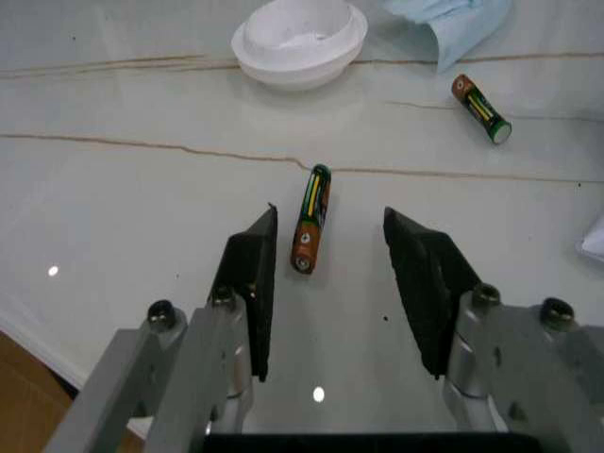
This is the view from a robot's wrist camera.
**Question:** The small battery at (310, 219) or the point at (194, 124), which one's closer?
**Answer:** The small battery at (310, 219)

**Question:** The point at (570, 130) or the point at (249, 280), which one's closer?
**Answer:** The point at (249, 280)

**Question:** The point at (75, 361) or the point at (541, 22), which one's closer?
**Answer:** The point at (75, 361)

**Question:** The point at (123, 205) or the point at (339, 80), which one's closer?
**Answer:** The point at (123, 205)

